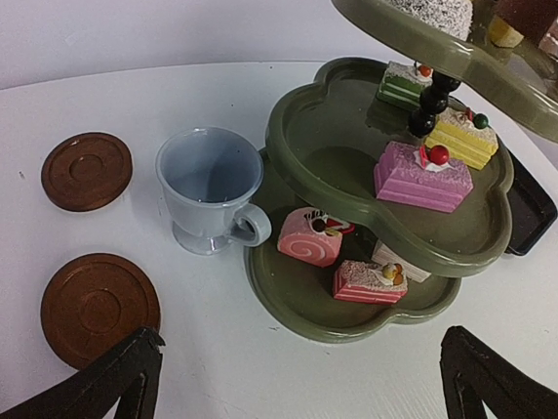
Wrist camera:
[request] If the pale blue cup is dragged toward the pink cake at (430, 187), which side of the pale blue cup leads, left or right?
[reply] right
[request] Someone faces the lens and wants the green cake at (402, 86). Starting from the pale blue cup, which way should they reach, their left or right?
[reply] left
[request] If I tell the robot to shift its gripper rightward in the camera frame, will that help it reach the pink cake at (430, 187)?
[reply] yes
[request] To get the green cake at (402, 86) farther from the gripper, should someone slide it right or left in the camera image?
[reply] right
